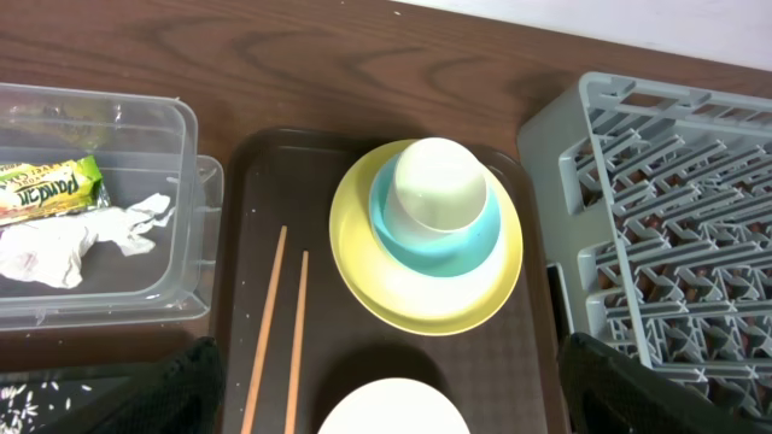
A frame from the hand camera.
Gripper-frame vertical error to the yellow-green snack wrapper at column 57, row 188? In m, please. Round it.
down by 0.04 metres

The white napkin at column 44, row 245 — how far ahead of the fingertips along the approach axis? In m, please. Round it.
0.16 metres

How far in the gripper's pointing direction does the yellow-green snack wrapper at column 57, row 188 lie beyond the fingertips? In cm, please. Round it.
20 centimetres

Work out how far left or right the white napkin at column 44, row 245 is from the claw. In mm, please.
left by 240 millimetres

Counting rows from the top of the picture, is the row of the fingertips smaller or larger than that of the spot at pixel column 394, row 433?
smaller

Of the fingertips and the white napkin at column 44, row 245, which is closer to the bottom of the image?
the fingertips

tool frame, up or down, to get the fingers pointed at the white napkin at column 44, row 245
down

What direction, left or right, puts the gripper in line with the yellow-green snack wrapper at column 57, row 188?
left

